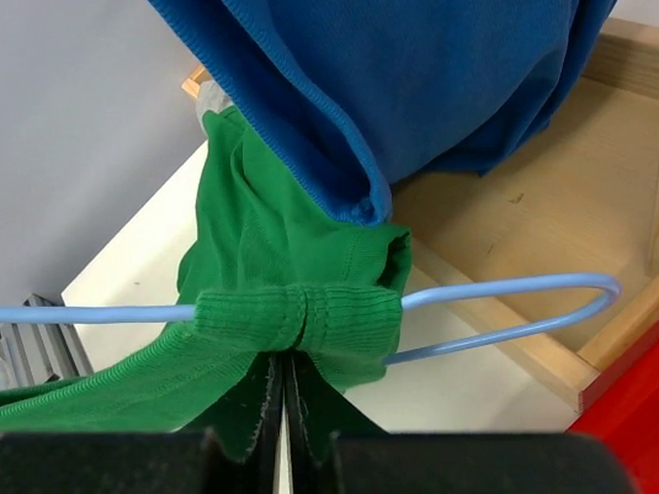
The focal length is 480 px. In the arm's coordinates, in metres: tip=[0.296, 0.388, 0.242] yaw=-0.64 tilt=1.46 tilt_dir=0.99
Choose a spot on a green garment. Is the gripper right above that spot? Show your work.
Green garment: pixel (276, 239)
Where the gripper would land: (448, 482)
Error right in the picture: about -0.089 m
Error up in the picture: about 0.187 m
Picture right, in the arm's axes = (cos(yaw), sin(yaw)) = (cos(-0.64), sin(-0.64)) = (0.802, -0.597)
Picture up, in the arm's axes = (-sin(yaw), cos(yaw)) = (0.597, 0.802)
Move = error right * picture right + error up * picture up = -0.089 * (0.802, -0.597) + 0.187 * (0.597, 0.802) = (0.040, 0.203) m
Target = tip + move = (0.296, 0.388) + (0.040, 0.203) = (0.336, 0.591) m
Length of the move = sqrt(0.040^2 + 0.203^2) = 0.207 m
Lined up (within 0.02 m)? 0.207 >= 0.02, so no
